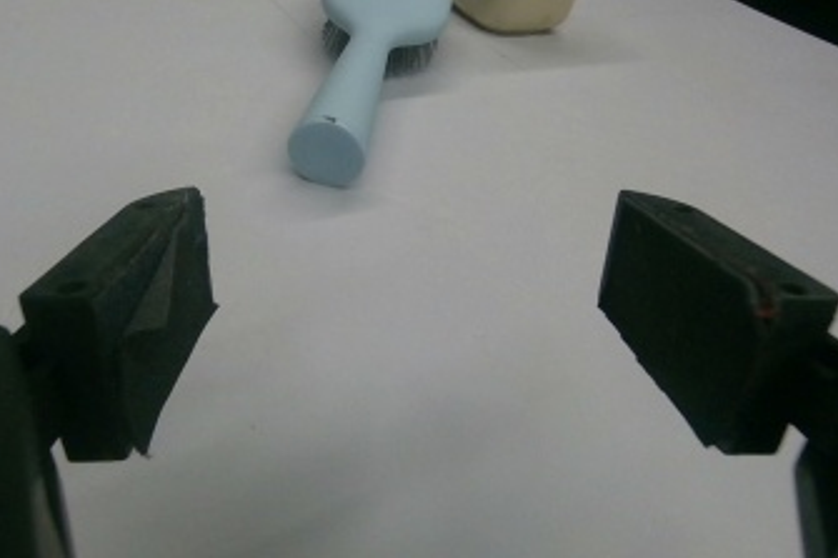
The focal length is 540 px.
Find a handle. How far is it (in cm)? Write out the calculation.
Location: (333, 131)
Edge pixels: (313, 102), (374, 117)
Apparent span = sqrt((374 - 313)^2 + (117 - 102)^2) = 63 px
Real span ≈ 2.5 cm
Depth = focal length * real span / apparent span = 540 * 2.5 / 63 = 21.4 cm
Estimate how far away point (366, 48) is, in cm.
25.6
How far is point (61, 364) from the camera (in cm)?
7.1
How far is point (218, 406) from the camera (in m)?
0.14
